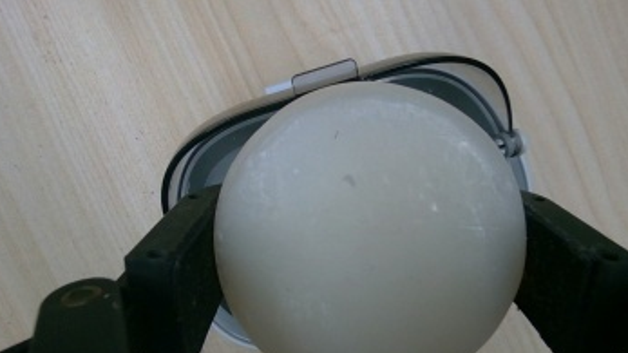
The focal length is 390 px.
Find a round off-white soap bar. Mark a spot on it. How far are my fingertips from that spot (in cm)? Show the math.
Where the fingertips would meet: at (358, 209), depth ≈ 11.2 cm
Round off-white soap bar: at (371, 216), depth ≈ 7.3 cm
Ahead = object depth - fingertip depth = 7.3 - 11.2 = -3.9 cm
Right of the fingertips ≈ -0.1 cm
Down from the fingertips ≈ -0.1 cm
Total distance = √(ahead² + right² + down²) = √((-3.9)² + (-0.1)² + (-0.1)²) = 3.9 cm
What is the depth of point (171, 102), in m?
0.178
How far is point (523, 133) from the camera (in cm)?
19.2
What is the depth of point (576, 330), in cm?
7.0
